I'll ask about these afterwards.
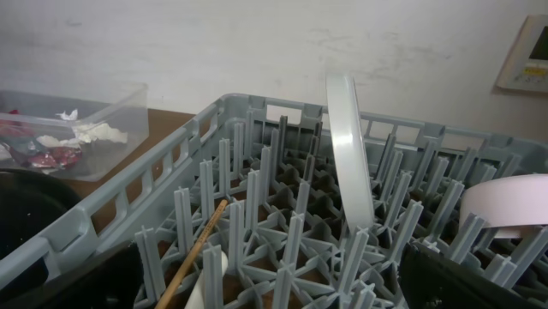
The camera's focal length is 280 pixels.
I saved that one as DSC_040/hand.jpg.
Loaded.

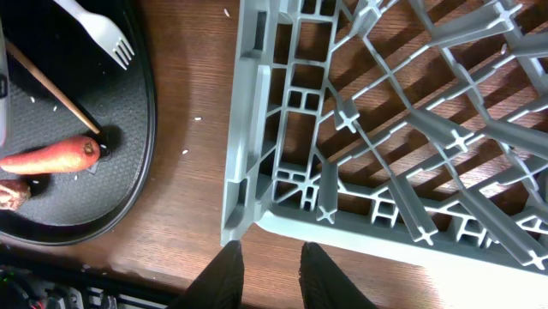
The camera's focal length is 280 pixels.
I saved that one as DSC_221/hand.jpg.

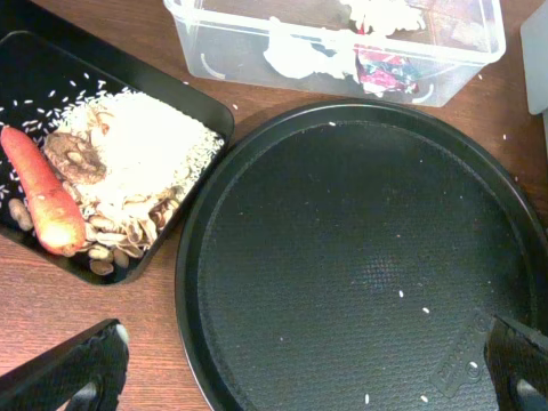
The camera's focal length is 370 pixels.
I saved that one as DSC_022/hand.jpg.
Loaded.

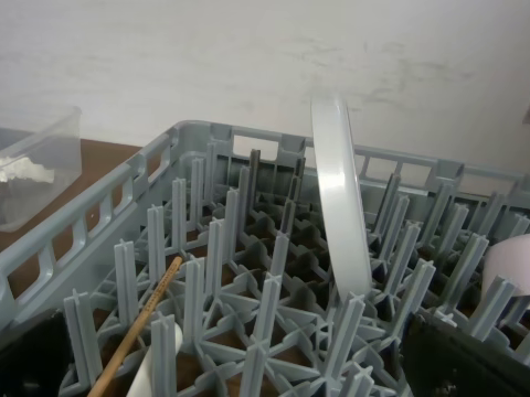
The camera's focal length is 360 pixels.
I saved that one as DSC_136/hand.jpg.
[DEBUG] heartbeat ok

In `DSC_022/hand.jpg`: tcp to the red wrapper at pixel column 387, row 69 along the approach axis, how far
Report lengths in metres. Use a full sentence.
Depth-wise, along the approach, the red wrapper at pixel column 387, row 69 lies in front of the fingers by 0.316 meters.
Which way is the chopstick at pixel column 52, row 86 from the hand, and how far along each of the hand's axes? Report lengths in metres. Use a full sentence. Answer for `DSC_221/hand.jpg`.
The TCP reaches the chopstick at pixel column 52, row 86 after a tool-frame translation of 0.223 meters left, 0.018 meters up and 0.207 meters forward.
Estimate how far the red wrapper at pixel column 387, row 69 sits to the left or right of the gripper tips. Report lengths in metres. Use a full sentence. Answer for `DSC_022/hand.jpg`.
Laterally, the red wrapper at pixel column 387, row 69 lies away from the gripper tips by 0.077 meters right.
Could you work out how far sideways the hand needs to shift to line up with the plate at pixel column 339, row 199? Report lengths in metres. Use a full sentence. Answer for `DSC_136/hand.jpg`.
The left-right offset of the plate at pixel column 339, row 199 with respect to the end effector is 0.064 meters right.
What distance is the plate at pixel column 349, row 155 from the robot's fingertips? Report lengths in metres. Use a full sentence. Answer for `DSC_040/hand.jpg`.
From the end effector fingertips to the plate at pixel column 349, row 155 it is 0.148 meters.
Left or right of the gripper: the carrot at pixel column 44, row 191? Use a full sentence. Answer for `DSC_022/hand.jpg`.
To line up with the carrot at pixel column 44, row 191, the gripper must shift left.
